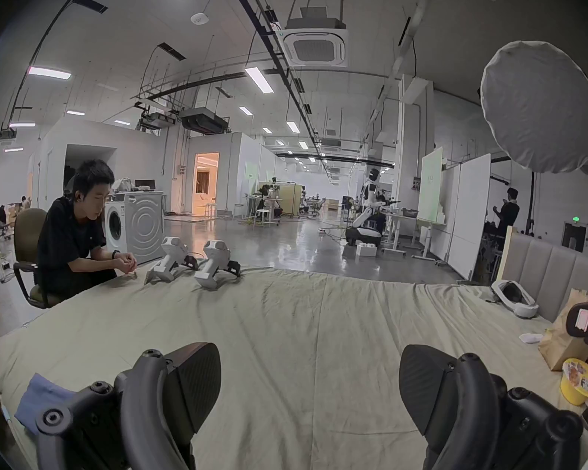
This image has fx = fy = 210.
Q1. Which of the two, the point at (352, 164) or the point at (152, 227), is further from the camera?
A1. The point at (352, 164).

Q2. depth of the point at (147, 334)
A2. 0.43 metres.

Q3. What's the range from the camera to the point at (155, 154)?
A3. 5.78 metres.

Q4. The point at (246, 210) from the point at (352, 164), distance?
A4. 3.86 metres.

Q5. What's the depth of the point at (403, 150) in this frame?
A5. 5.11 metres.

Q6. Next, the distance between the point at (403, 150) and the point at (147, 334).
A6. 6.36 metres.

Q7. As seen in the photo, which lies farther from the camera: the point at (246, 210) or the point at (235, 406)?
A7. The point at (246, 210).

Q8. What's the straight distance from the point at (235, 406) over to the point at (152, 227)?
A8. 2.50 metres.

